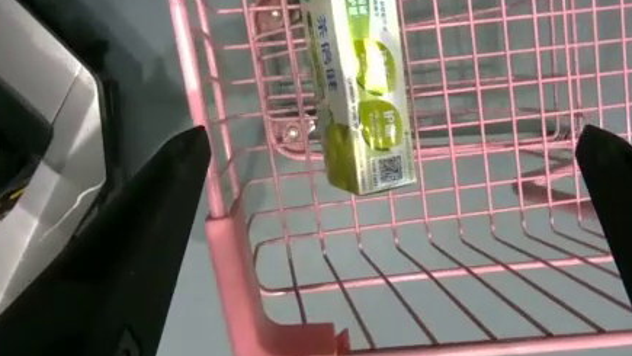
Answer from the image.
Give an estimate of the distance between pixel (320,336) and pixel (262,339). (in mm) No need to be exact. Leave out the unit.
31
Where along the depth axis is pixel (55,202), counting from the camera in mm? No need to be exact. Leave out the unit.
677
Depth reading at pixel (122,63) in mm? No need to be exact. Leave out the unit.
882
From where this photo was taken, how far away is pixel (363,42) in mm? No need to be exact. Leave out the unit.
261
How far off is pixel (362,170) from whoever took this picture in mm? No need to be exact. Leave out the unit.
273
